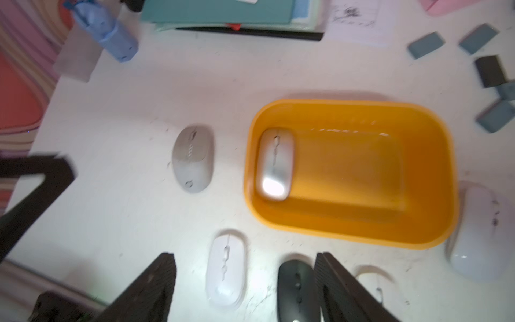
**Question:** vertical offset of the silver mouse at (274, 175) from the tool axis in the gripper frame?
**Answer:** down 2.2 inches

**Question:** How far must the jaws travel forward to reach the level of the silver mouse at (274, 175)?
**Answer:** 7.1 inches

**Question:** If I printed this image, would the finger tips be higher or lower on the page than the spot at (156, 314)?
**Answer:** higher

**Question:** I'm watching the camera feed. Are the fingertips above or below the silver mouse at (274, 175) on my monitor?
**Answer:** below

